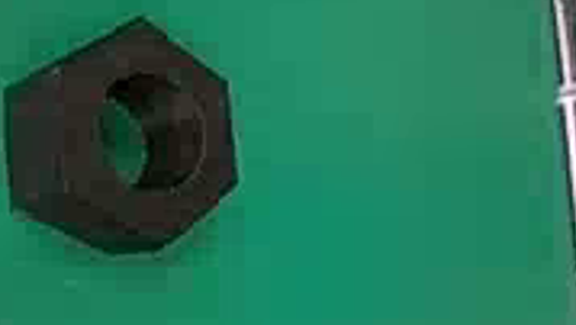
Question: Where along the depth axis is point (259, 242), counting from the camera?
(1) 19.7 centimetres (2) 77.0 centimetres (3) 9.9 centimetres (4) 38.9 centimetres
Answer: (4) 38.9 centimetres

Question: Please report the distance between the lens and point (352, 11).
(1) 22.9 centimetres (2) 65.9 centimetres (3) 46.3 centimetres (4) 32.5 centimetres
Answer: (3) 46.3 centimetres

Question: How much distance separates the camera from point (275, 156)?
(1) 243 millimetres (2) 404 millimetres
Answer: (2) 404 millimetres

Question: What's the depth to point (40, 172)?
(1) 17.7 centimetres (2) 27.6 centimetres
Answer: (2) 27.6 centimetres

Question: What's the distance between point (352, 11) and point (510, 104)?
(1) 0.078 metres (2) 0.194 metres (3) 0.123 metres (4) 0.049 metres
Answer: (2) 0.194 metres

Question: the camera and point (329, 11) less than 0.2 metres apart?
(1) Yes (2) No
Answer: (2) No

